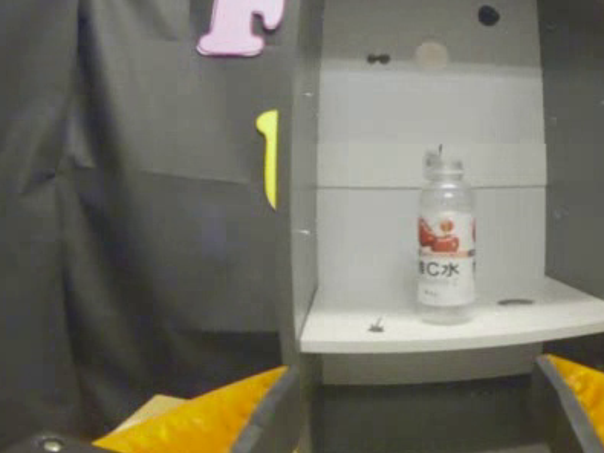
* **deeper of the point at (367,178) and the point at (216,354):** The point at (216,354)
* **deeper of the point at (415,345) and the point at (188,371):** The point at (188,371)
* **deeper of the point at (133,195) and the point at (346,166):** The point at (133,195)
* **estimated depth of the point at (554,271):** 68.7 centimetres
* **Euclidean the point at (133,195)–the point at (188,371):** 48.4 centimetres
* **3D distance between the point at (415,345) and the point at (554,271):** 34.3 centimetres
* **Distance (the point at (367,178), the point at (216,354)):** 65.2 centimetres
